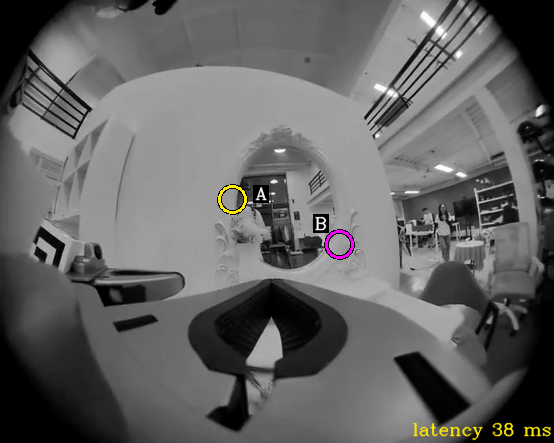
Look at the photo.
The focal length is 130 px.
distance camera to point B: 21 inches
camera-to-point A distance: 20 inches
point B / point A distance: 19 inches
